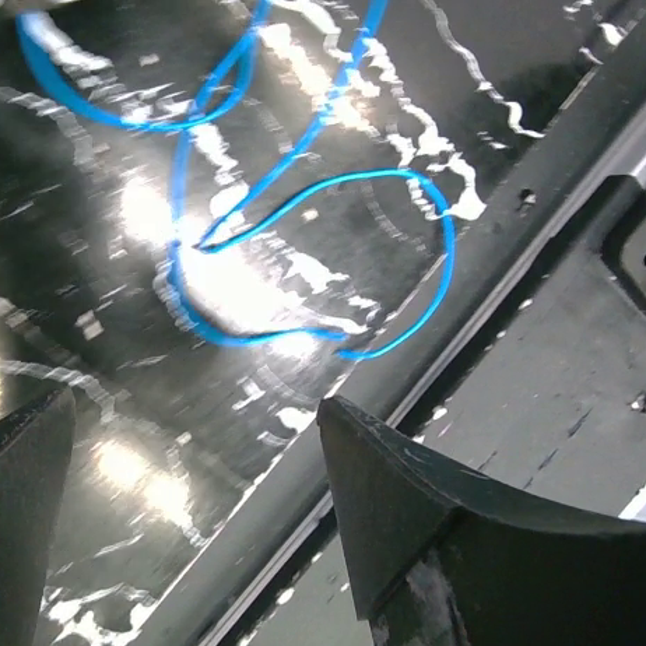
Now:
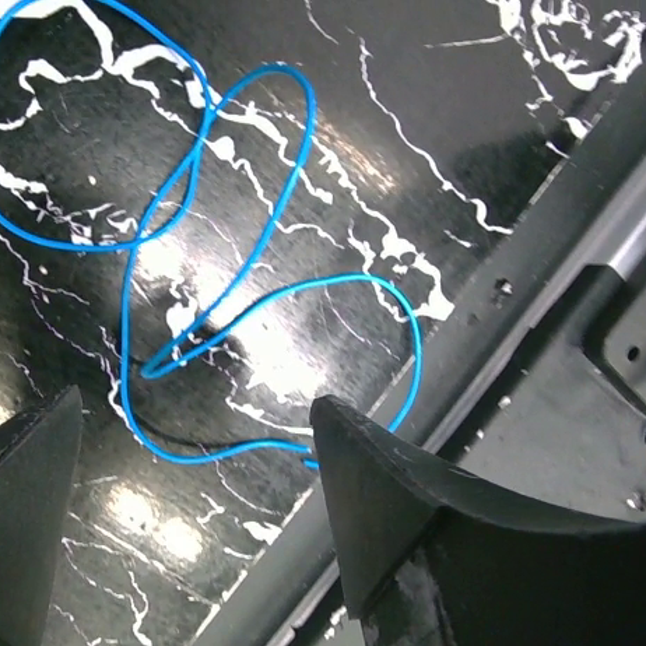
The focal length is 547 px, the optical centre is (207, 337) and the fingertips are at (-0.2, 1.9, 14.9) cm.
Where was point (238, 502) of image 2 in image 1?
[273, 390]
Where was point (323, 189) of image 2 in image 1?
[372, 82]
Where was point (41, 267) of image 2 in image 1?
[99, 144]
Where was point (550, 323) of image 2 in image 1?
[570, 232]
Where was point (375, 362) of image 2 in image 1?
[408, 258]
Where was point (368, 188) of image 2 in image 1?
[411, 83]
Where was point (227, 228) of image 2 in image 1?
[277, 116]
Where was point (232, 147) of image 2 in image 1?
[288, 34]
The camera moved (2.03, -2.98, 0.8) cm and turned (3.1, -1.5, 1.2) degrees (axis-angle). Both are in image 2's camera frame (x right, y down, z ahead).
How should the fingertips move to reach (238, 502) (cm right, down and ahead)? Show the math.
Match in image 1: (273, 390)
Lens distortion: small
With the camera's turn undone = (273, 390) rotated by (-3.1, 1.5, -1.2) degrees = (289, 419)
Shift in y = 419 − 502 = -83 px
Pixels from centre = 419 − 337 = 82 px
Depth = (focal length × move down − pixels from centre × move ahead) / shift = (547 × (-2.98) − 82 × 0.8) / (-83) = (-1630.06 − 65.6) / (-83) = -1695.66 / (-83) = 20.4 cm
Right of the camera = (x − centre x) × depth / focal length = (238 − 207) × 20.4 / 547 = 1.2 cm
Down from the camera = (y − centre y) × depth / focal length = (502 − 337) × 20.4 / 547 = 6.2 cm
Offset = (right, down, depth) − fingertips = (1.2, 6.2, 20.4) − (-0.2, 1.9, 14.9) = (1.4, 4.3, 5.5) cm
Would closing now pinch that exact spot? no
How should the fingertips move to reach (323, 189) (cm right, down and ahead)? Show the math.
Match in image 1: (372, 82)
Lens distortion: small
With the camera's turn undone = (372, 82) rotated by (-3.1, 1.5, -1.2) degrees = (379, 112)
Shift in y = 112 − 189 = -77 px
Pixels from centre = 112 − 337 = -225 px
Depth = (focal length × move down − pixels from centre × move ahead) / shift = (547 × (-2.98) − (-225) × 0.8) / (-77) = (-1630.06 − (-180)) / (-77) = -1450.06 / (-77) = 18.8 cm
Right of the camera = (x − centre x) × depth / focal length = (323 − 207) × 18.8 / 547 = 4.0 cm
Down from the camera = (y − centre y) × depth / focal length = (189 − 337) × 18.8 / 547 = -5.1 cm
Offset = (right, down, depth) − fingertips = (4.0, -5.1, 18.8) − (-0.2, 1.9, 14.9) = (4.2, -7.0, 3.9) cm
Would closing now pinch that exact spot? no
